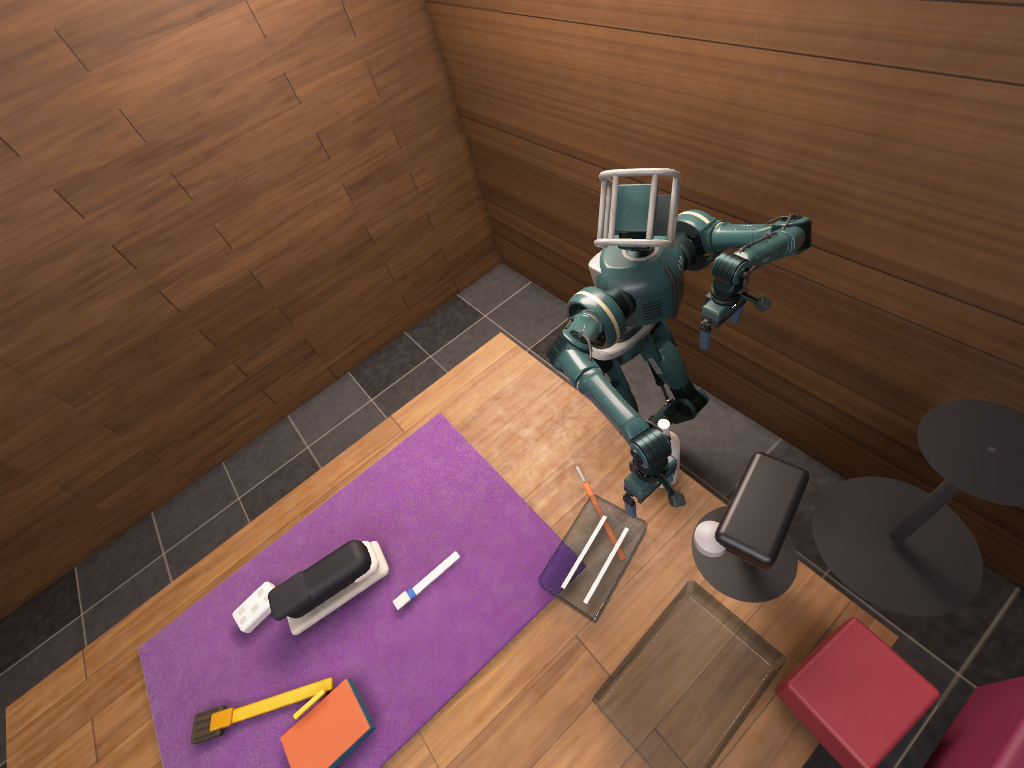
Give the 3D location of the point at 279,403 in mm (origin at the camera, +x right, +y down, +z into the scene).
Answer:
(-1411, 118, 2979)

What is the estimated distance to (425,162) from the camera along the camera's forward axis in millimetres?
2742

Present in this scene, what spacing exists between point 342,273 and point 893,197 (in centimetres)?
247.2

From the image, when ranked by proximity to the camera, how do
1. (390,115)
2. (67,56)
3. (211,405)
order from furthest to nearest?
(211,405) → (390,115) → (67,56)

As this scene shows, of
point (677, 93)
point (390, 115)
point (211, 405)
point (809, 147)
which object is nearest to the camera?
point (809, 147)

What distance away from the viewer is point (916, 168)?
1202 millimetres

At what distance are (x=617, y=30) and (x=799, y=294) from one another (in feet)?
3.518

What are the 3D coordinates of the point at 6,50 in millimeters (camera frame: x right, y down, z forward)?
(-1662, -1096, 1614)

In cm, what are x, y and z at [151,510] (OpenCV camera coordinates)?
(-207.3, 72.8, 282.4)

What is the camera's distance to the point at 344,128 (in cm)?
238.6

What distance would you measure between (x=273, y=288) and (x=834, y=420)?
269.0 cm

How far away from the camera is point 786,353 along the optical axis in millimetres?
1919

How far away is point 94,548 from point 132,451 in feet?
2.194

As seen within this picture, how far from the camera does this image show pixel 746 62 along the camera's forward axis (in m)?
1.357

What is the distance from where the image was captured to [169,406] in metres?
2.571

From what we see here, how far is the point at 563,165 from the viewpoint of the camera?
2.272 m

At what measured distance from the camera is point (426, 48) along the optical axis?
2.427 meters

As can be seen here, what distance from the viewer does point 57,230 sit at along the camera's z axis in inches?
75.94

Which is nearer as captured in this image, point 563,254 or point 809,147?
point 809,147

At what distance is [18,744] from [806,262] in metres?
2.802

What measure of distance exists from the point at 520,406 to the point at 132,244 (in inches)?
71.71

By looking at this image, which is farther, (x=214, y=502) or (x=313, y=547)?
(x=214, y=502)

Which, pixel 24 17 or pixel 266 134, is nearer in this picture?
pixel 24 17
